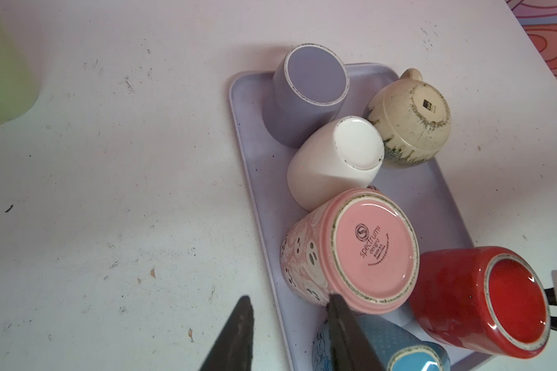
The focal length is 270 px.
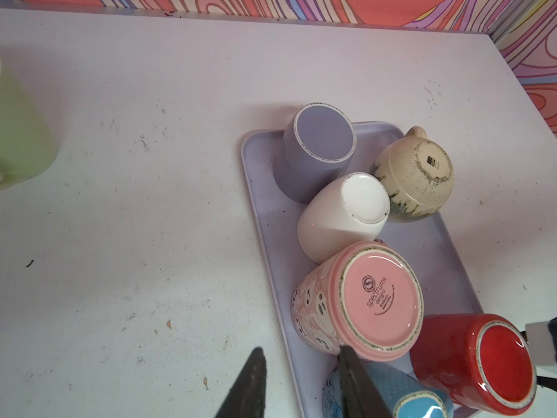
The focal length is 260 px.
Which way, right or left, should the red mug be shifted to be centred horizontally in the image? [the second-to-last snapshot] left
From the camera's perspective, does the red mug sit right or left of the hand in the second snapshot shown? right
